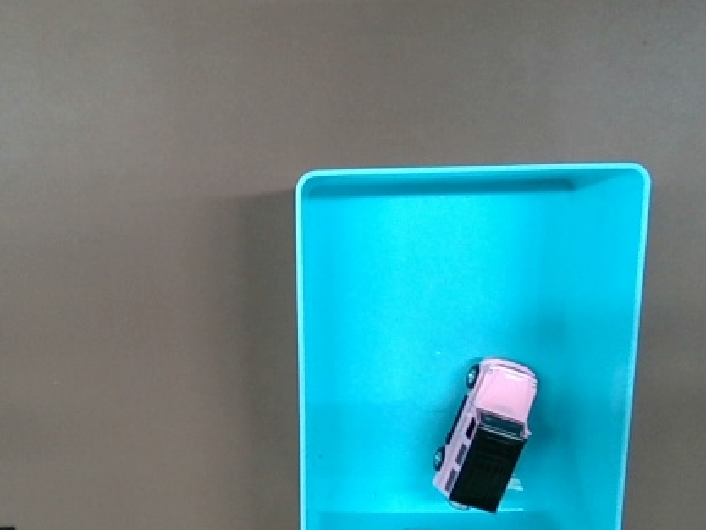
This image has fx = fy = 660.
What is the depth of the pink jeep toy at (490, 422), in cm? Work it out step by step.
Real span: about 12.9 cm
Edges: (458, 505), (514, 363)
Apparent span = sqrt((514 - 458)^2 + (505 - 363)^2) = 153 px
Distance = focal length * real span / apparent span = 660 * 12.9 / 153 = 55.6 cm
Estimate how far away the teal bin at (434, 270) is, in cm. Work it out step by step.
Real span: about 26.1 cm
Edges: (300, 375), (634, 375)
Apparent span = 634 - 300 = 334 px
Distance = focal length * real span / apparent span = 660 * 26.1 / 334 = 51.6 cm
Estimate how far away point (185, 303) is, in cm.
57.9
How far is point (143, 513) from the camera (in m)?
0.62
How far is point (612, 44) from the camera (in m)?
0.52
